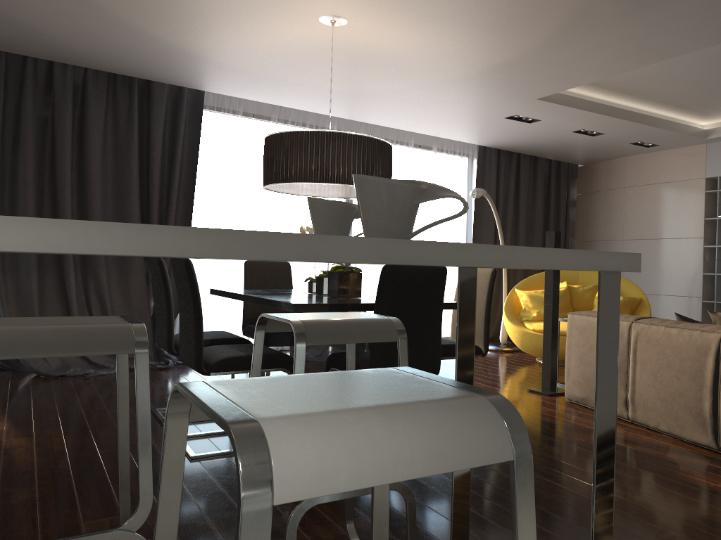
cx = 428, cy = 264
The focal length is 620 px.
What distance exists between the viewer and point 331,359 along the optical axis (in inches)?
129

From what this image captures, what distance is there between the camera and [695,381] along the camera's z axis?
3.40 meters

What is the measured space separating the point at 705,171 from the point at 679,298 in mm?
1526

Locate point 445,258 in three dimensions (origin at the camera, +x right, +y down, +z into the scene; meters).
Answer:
(0.03, -0.01, 1.04)

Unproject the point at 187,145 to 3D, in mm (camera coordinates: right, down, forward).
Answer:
(-2284, -1120, 5875)

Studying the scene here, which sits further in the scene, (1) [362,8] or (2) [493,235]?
(2) [493,235]

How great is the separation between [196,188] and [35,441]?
3.32 m

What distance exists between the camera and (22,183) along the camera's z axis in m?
4.94

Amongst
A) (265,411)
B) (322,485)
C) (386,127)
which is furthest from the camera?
(386,127)

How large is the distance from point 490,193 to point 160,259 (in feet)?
16.8

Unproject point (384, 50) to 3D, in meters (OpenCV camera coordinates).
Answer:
(-0.32, -1.53, 4.45)

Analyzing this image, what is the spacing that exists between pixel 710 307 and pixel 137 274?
20.4ft

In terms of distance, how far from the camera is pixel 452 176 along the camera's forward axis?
26.6 feet

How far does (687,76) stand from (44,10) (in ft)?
16.1

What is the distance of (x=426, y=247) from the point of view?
1023 millimetres

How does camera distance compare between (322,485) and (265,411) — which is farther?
(265,411)

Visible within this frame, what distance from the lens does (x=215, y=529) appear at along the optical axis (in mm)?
2203

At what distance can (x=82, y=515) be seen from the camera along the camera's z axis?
90.0 inches

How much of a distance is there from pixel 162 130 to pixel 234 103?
873 millimetres

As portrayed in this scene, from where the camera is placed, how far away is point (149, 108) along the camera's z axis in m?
5.59

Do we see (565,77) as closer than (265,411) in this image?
No

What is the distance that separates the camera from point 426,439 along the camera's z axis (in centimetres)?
66

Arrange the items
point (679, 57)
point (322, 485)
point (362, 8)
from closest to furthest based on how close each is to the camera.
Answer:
point (322, 485) < point (362, 8) < point (679, 57)
